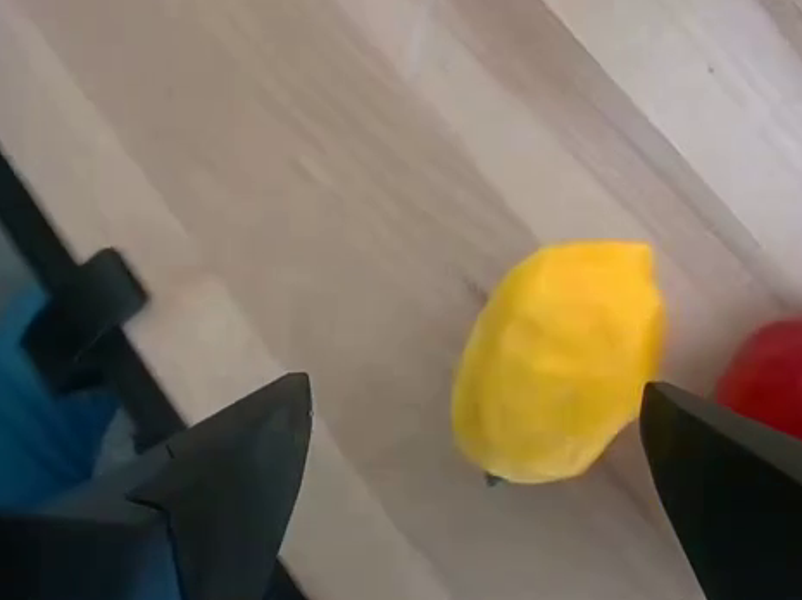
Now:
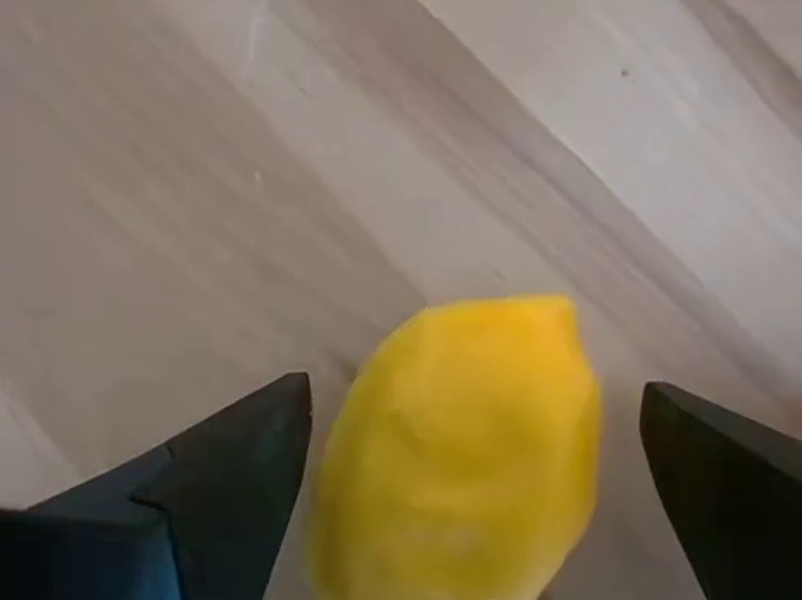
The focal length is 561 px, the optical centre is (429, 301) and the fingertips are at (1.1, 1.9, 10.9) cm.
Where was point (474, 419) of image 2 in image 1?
[578, 321]
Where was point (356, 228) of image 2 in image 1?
[486, 184]
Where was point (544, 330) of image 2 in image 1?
[628, 264]
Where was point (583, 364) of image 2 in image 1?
[654, 292]
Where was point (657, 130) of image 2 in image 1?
[735, 119]
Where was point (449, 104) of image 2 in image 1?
[565, 90]
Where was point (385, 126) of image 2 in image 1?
[513, 106]
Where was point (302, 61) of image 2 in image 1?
[452, 53]
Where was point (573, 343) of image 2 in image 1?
[648, 275]
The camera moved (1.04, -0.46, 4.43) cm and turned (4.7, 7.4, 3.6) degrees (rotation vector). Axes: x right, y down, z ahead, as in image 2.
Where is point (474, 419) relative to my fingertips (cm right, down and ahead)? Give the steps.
In image 1: (578, 321)
Lens distortion: small
Without the rotation = (578, 321) rotated by (-4.7, -7.4, -3.6) degrees = (506, 359)
Parallax in y = 359 − 419 = -60 px
Pixels from centre = 359 − 301 = 58 px
Depth = (focal length × move down − pixels from centre × move ahead) ÷ parallax = (561 × (-0.46) − 58 × 4.43) ÷ (-60) = (-258.06 − 256.94) ÷ (-60) = -515 ÷ (-60) = 8.6 cm
Right of the camera = (x − centre x) × depth ÷ focal length = (474 − 429) × 8.6 ÷ 561 = 0.7 cm
Down from the camera = (y − centre y) × depth ÷ focal length = (419 − 301) × 8.6 ÷ 561 = 1.8 cm
Offset = (right, down, depth) − fingertips = (0.7, 1.8, 8.6) − (1.1, 1.9, 10.9) = (-0.4, -0.1, -2.3) cm
Between the fingers? yes
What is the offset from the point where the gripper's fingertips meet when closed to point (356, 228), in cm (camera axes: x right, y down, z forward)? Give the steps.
In image 1: (486, 184)
Lens distortion: small
Without the rotation = (486, 184) rotated by (-4.7, -7.4, -3.6) degrees = (407, 231)
Parallax in x = 407 − 356 = 51 px
Pixels from centre = 407 − 429 = -22 px
Depth = (focal length × move right − pixels from centre × move ahead) ÷ parallax = (561 × 1.04 − (-22) × 4.43) ÷ 51 = (583.44 − (-97.46)) ÷ 51 = 680.9 ÷ 51 = 13.4 cm
Right of the camera = (x − centre x) × depth ÷ focal length = (356 − 429) × 13.4 ÷ 561 = -1.7 cm
Down from the camera = (y − centre y) × depth ÷ focal length = (228 − 301) × 13.4 ÷ 561 = -1.7 cm
Offset = (right, down, depth) − fingertips = (-1.7, -1.7, 13.4) − (1.1, 1.9, 10.9) = (-2.8, -3.6, 2.5) cm
Between the fingers? no
